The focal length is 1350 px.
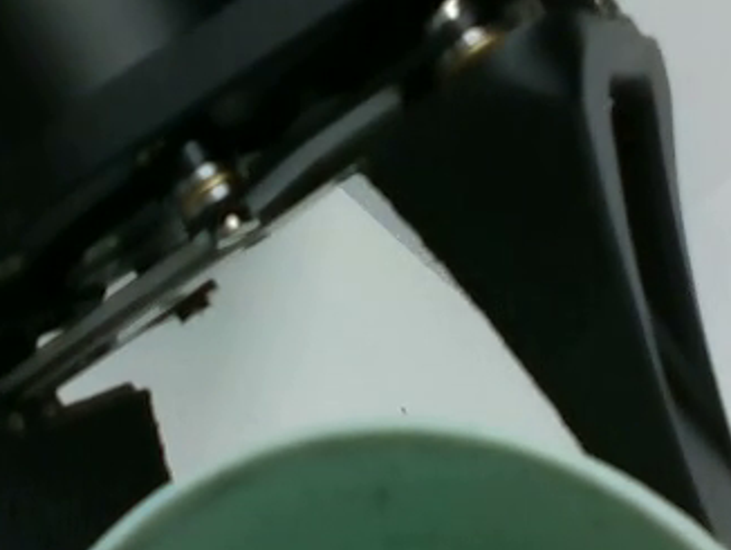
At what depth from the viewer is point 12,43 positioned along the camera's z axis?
0.544 feet

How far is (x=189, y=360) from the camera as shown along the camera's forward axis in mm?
705

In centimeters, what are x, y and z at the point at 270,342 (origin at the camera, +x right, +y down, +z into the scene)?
(-5.3, 3.8, 76.0)

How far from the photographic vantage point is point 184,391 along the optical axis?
2.254 ft

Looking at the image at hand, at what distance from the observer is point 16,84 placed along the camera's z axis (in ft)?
0.541

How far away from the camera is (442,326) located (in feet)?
2.959

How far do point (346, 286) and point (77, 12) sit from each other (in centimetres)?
68.4

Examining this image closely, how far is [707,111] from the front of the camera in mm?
851

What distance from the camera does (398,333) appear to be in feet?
2.813

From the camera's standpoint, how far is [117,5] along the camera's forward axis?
0.549ft

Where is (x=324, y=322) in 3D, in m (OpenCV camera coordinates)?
(-0.024, 0.028, 0.807)

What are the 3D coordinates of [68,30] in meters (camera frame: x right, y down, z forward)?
(-0.036, -0.030, 0.166)

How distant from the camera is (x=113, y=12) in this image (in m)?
0.167
